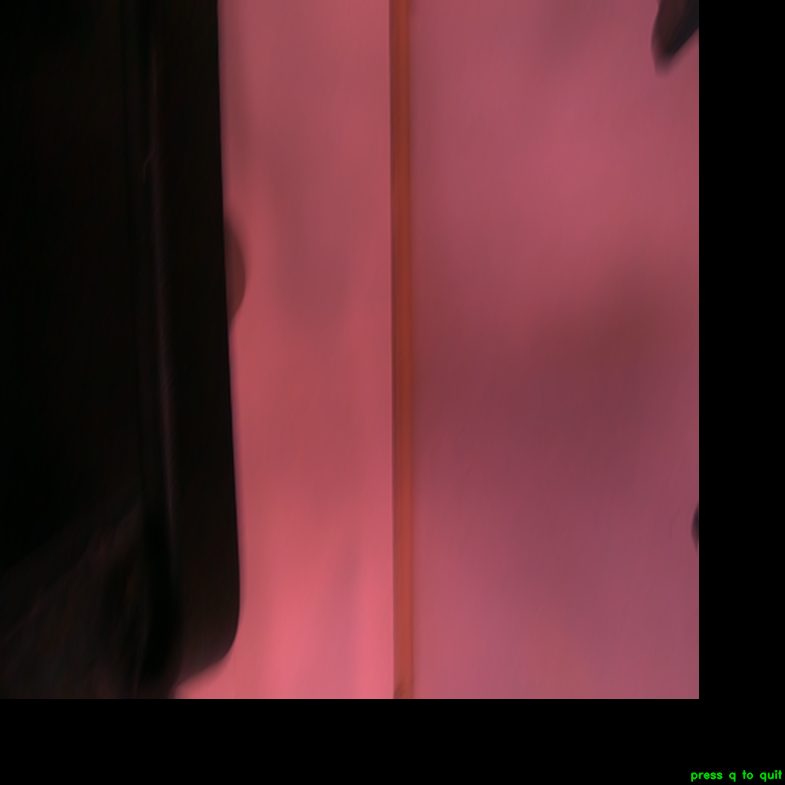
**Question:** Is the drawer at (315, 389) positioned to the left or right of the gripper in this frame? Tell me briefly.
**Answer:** Left for the drawer at (315, 389).

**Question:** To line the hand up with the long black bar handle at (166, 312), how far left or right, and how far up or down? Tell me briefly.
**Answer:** 3.8 centimetres left and 3.4 centimetres up in the gripper frame.

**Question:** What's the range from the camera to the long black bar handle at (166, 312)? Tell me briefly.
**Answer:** Roughly 8.0 centimetres.

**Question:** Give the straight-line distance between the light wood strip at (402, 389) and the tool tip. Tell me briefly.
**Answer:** Approximately 13.9 centimetres.

